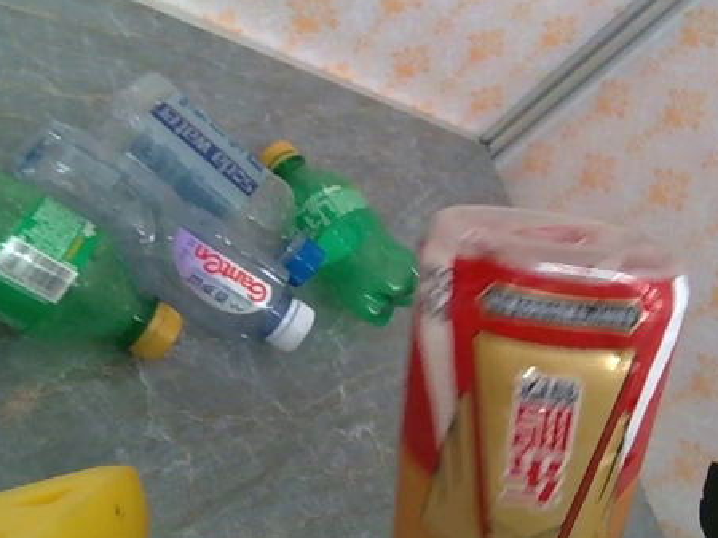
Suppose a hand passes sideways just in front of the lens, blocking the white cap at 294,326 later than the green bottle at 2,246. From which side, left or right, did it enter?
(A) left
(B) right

(A)

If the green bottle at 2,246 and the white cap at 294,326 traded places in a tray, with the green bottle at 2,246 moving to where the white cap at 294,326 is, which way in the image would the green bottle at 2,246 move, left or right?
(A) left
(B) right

(B)

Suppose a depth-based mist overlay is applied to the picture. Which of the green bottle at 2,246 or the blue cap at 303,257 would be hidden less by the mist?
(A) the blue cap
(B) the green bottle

(B)

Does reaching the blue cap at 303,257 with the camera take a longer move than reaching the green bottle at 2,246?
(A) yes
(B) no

(A)

